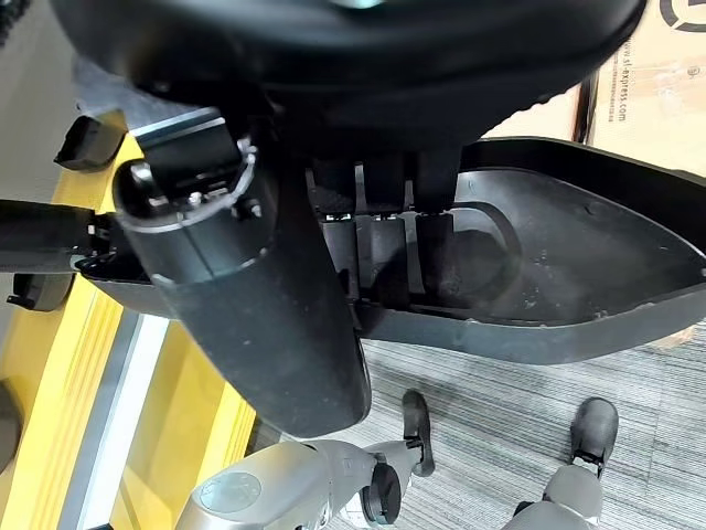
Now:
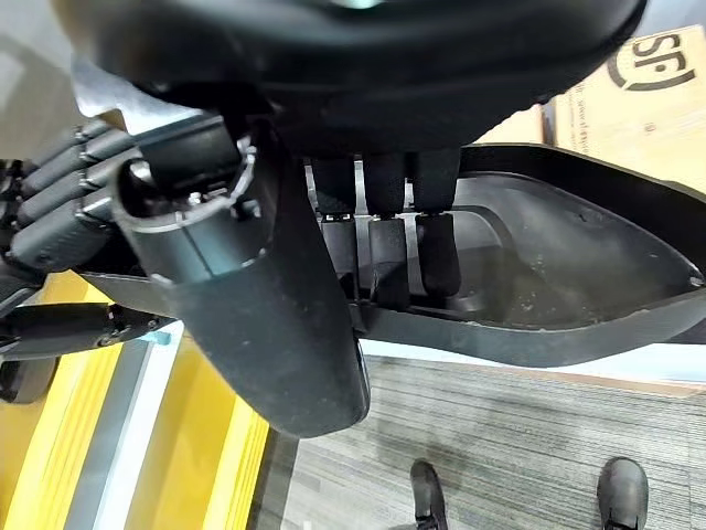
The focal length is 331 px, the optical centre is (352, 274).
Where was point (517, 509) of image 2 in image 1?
[496, 436]
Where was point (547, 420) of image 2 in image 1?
hidden
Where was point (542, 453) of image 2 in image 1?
[525, 390]
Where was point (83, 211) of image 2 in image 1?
hidden
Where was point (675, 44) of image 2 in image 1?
out of view
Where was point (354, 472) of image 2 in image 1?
hidden
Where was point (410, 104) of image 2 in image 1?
on the gripper
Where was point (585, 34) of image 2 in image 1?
on the gripper
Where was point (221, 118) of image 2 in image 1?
on the gripper
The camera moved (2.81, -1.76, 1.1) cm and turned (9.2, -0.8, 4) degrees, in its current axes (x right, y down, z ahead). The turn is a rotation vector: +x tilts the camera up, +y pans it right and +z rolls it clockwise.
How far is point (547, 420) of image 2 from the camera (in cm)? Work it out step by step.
In image 1: hidden, so can't triangulate
Estimated depth ~ 63.6 cm
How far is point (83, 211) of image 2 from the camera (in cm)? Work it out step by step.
In image 1: hidden, so can't triangulate
Estimated depth ~ 13.4 cm
